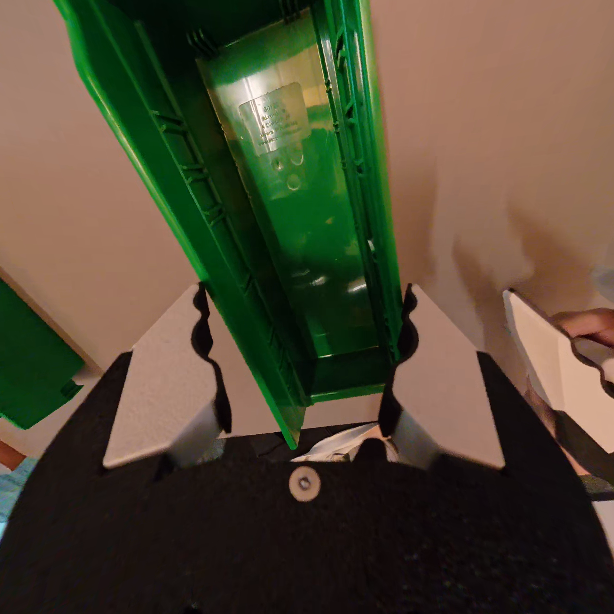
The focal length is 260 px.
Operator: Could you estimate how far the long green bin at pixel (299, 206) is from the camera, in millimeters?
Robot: 198
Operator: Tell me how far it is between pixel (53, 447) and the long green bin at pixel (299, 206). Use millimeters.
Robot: 184
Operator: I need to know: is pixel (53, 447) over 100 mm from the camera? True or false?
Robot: false
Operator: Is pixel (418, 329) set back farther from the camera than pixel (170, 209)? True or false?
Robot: false
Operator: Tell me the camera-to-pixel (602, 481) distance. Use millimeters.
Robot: 1781
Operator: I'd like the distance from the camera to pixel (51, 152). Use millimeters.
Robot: 225
